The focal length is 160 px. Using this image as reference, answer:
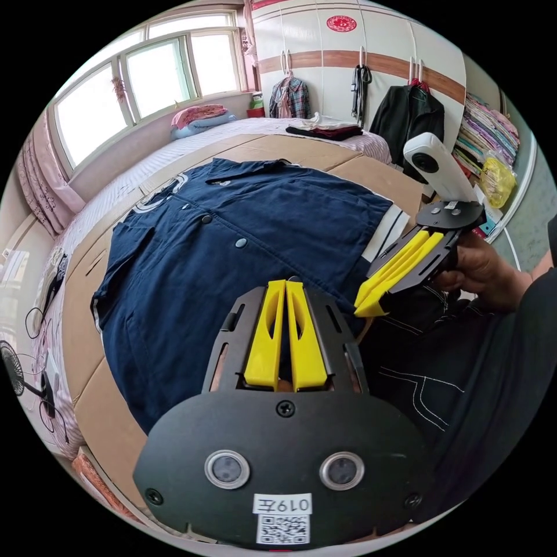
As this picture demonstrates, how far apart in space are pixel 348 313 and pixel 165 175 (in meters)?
1.048

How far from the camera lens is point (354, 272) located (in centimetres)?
26.2

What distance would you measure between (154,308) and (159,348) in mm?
74

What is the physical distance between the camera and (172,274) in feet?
0.902

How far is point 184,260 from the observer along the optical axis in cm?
29.1

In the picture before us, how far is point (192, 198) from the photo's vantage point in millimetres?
414

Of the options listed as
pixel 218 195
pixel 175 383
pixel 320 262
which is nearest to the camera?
pixel 175 383

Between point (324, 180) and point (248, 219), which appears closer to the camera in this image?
point (248, 219)

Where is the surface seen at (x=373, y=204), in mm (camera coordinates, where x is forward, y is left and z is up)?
(359, -244, 205)

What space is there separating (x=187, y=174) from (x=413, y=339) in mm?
934

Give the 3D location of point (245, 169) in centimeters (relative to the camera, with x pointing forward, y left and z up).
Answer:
(48.4, 12.4, 39.8)

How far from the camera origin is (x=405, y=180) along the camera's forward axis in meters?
0.482

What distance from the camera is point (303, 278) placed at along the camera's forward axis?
25.2 centimetres

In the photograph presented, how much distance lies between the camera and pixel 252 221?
336mm

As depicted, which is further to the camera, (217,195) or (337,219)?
(217,195)

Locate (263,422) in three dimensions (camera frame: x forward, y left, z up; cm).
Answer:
(4.3, 0.6, -4.7)

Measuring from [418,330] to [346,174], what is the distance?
51.6 centimetres

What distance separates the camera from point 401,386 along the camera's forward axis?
0.213m

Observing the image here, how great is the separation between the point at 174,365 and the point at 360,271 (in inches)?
13.32

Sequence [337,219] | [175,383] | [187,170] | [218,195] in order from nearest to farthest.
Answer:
[175,383], [337,219], [218,195], [187,170]

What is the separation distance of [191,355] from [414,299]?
0.426 metres

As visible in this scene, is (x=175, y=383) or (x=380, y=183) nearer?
(x=175, y=383)

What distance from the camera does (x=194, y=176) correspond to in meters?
0.526
